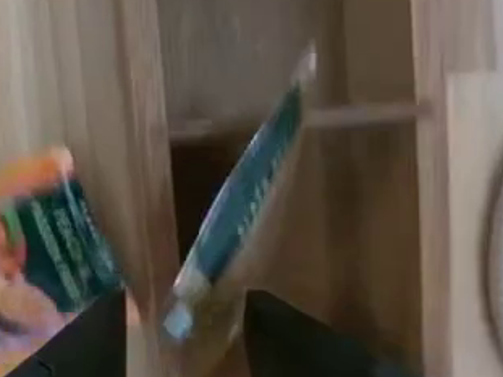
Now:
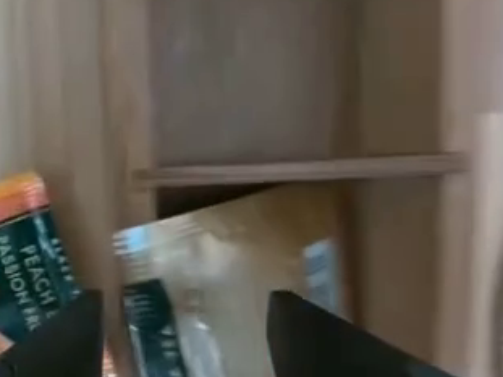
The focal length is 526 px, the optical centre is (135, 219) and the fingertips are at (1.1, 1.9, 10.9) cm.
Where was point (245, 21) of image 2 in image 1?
[241, 2]
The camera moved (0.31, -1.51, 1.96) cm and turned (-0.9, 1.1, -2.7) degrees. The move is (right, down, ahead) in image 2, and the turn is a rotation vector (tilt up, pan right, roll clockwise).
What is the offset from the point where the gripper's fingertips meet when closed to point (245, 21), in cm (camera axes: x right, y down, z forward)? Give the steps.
In image 1: (241, 2)
Lens distortion: small
With the camera's turn undone = (241, 2) rotated by (0.9, -1.1, 2.7) degrees = (242, -2)
Disparity in y = -2 - 21 = -23 px
Pixels from centre = -2 - 219 = -221 px
Depth = (focal length × move down - pixels from centre × move ahead) / disparity = (526 × (-1.51) - (-221) × 1.96) / (-23) = (-794.26 - (-433.16)) / (-23) = -361.1 / (-23) = 15.7 cm
Right of the camera = (x - centre x) × depth / focal length = (245 - 135) × 15.7 / 526 = 3.3 cm
Down from the camera = (y - centre y) × depth / focal length = (21 - 219) × 15.7 / 526 = -5.9 cm
From the fingertips = (right, down, depth) - fingertips = (3.3, -5.9, 15.7) - (1.1, 1.9, 10.9) = (2.2, -7.8, 4.8) cm
Would closing now pinch that exact spot? no
